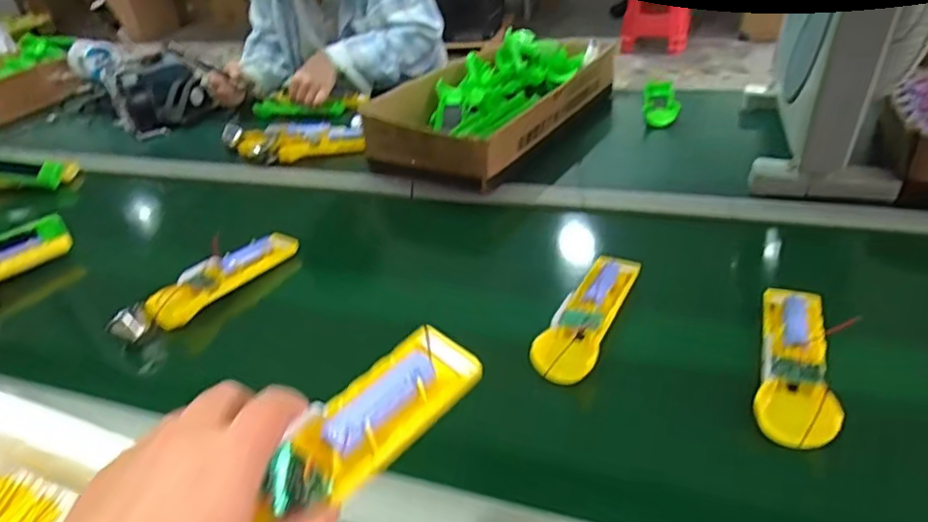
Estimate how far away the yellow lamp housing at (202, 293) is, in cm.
65.7
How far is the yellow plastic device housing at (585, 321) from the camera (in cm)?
54.3
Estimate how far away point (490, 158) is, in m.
0.834
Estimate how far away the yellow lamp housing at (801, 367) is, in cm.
47.4
